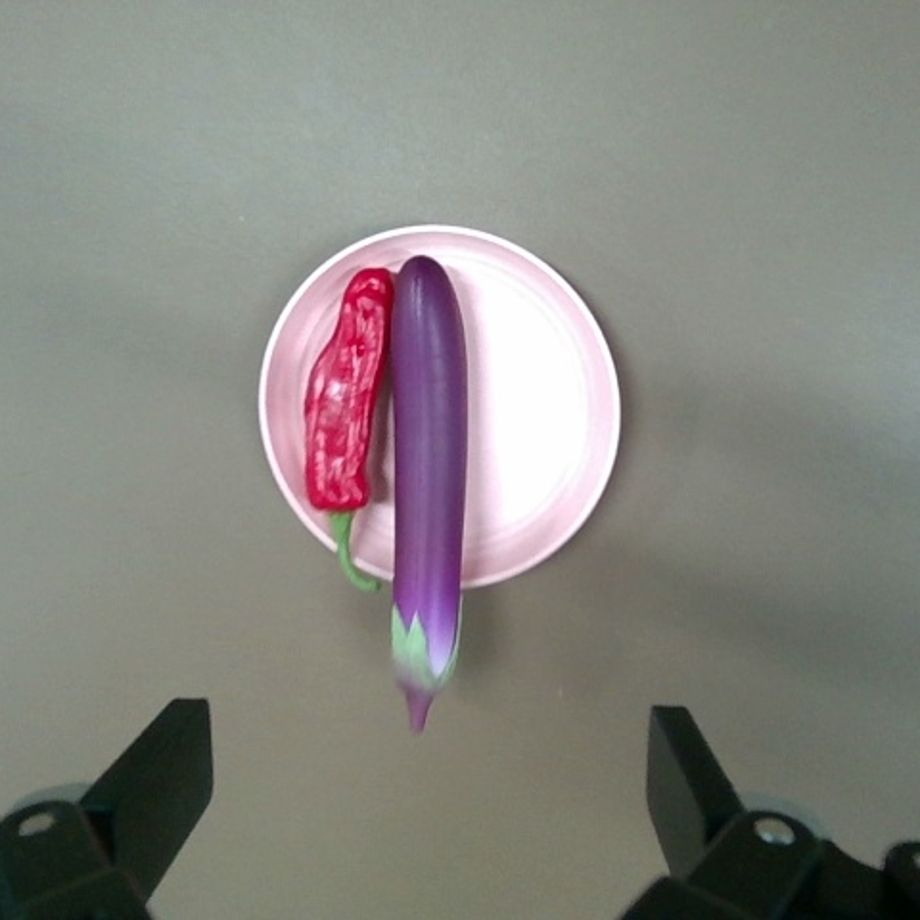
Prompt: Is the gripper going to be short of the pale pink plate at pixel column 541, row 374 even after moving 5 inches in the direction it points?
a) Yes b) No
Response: a)

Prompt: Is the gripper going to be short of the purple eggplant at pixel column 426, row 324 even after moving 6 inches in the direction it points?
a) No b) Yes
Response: b)

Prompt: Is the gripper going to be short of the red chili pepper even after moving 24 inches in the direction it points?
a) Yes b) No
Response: b)

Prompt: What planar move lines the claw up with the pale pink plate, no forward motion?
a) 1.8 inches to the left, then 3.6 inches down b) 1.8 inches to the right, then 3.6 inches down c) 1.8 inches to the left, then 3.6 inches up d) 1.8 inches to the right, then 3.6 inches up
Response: d)

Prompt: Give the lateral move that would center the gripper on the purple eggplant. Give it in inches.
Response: 0.6 inches to the left.

